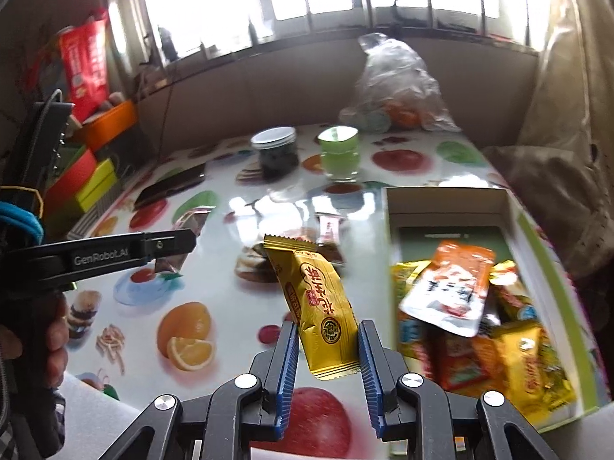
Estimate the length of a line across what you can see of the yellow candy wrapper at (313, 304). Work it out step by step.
True span ~ 2.7 cm
Opposite edges: (291, 312), (345, 293)
Span in pixels = sqrt((345 - 291)**2 + (312 - 293)**2) = 57 px
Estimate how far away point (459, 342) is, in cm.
15.4
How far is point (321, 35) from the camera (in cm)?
46.5
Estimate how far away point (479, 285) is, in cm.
18.4
